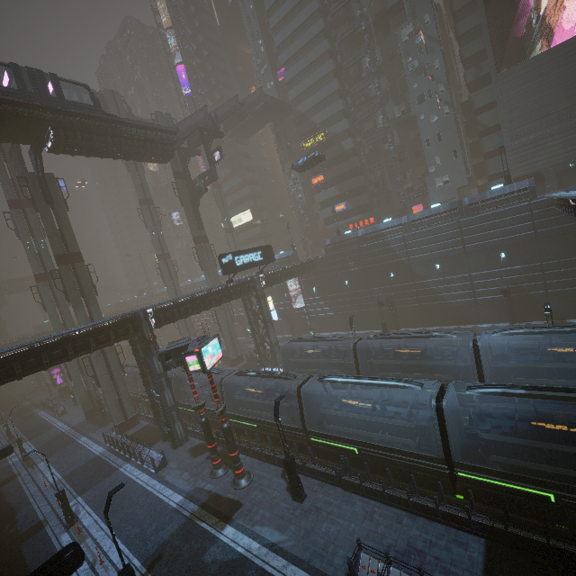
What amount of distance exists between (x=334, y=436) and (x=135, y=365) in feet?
95.3

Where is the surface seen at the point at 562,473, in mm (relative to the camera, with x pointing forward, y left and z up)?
(10852, -10326, -7003)

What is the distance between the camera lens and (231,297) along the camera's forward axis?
30.5 m

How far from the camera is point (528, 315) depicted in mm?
29766

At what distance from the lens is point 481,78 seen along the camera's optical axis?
3825 centimetres

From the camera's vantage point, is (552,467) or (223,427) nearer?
(552,467)

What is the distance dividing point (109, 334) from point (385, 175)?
1736 inches

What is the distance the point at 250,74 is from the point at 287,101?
2426cm

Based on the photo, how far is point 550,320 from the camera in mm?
28688

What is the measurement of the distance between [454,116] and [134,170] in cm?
4759

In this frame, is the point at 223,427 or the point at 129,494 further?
the point at 129,494

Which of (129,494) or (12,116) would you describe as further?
(12,116)

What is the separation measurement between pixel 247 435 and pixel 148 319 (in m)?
12.2

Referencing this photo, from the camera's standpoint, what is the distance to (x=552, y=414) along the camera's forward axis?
12.4m

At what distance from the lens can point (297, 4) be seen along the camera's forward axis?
150ft

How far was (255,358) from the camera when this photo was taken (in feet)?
135

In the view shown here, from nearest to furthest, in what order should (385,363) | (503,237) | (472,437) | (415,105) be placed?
(472,437) < (385,363) < (503,237) < (415,105)

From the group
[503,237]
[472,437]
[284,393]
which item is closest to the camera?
[472,437]

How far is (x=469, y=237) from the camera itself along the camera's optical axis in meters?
31.0

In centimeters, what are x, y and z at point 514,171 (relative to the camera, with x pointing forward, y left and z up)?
(3594, -2824, 1454)

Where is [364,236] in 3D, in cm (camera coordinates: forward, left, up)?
(3853, -1017, 692)

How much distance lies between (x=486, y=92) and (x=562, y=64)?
770 centimetres

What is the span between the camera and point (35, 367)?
18297 millimetres
